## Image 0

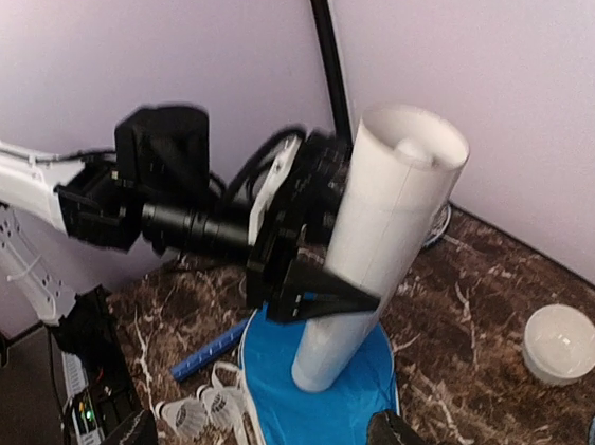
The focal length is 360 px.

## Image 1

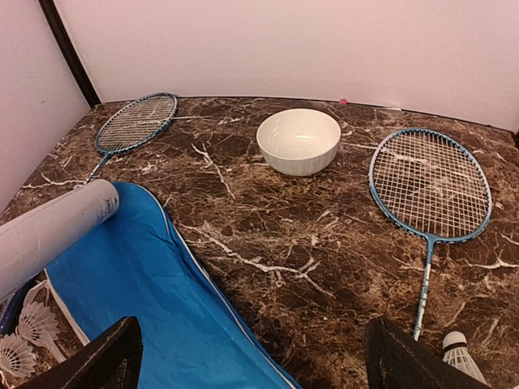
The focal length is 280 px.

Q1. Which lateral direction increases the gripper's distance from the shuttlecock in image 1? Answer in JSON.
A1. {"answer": "left"}

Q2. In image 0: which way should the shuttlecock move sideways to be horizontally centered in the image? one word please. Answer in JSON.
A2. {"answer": "right"}

